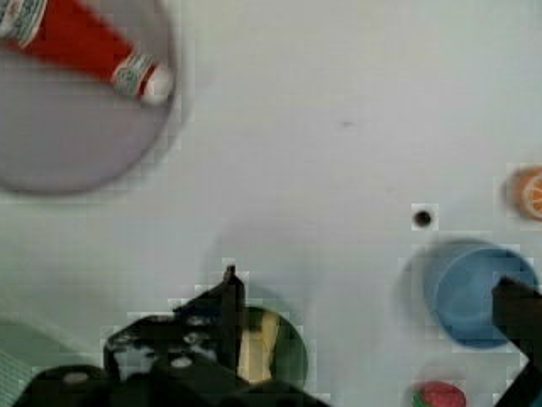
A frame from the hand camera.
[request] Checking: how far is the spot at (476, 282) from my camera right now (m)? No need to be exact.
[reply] About 0.50 m.
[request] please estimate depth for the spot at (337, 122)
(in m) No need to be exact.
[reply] About 0.50 m.
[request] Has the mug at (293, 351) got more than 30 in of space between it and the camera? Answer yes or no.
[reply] No.
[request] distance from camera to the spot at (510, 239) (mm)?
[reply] About 508 mm.
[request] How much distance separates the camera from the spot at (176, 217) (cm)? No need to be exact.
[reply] About 50 cm.
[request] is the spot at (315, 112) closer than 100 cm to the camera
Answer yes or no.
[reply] Yes.
